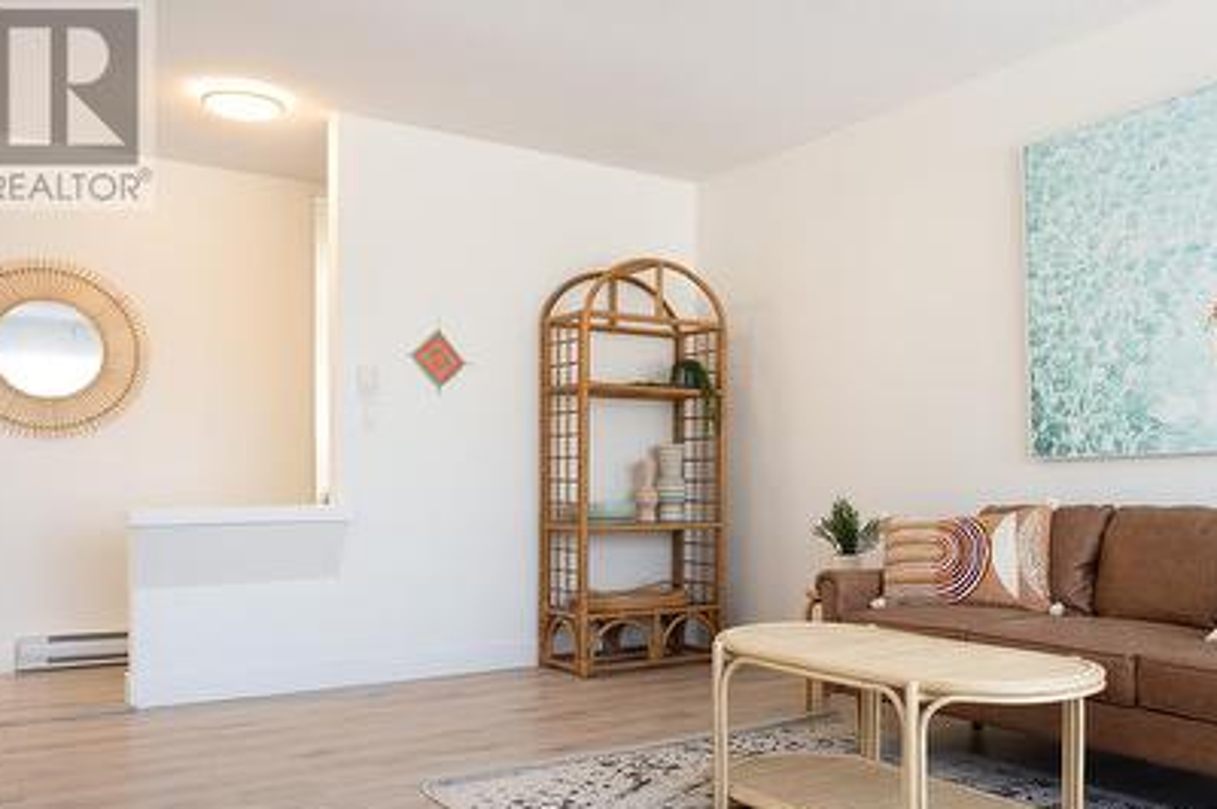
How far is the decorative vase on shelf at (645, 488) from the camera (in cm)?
541.8
